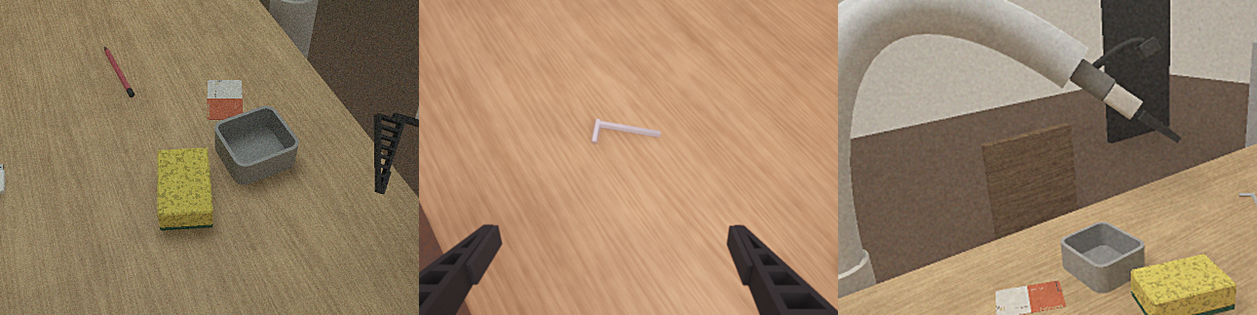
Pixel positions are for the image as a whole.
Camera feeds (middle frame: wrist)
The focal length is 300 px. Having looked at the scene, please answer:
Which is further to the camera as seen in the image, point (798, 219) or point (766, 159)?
point (766, 159)

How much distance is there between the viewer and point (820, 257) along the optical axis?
272 millimetres

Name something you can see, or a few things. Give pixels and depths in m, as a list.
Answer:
- hex key [621, 128]: 0.301 m

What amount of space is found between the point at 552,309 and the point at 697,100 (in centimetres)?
24.7

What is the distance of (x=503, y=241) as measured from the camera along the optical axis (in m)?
0.243

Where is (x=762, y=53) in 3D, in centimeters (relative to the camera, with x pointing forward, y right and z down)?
(39.3, 17.7, -13.7)

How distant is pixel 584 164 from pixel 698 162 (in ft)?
0.369

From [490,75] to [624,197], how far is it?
0.188 m

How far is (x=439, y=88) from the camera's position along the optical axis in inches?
11.81

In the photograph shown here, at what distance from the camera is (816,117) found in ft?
1.154

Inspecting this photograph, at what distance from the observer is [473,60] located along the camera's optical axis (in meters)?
0.321

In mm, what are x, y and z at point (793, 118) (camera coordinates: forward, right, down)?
(346, 191, -45)

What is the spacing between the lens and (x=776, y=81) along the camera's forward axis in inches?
14.60

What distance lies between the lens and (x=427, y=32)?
331mm

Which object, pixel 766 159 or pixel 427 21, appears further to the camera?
pixel 427 21

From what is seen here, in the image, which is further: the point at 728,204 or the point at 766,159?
the point at 766,159

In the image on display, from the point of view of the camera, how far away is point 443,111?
0.289 meters

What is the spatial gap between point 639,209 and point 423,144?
198mm
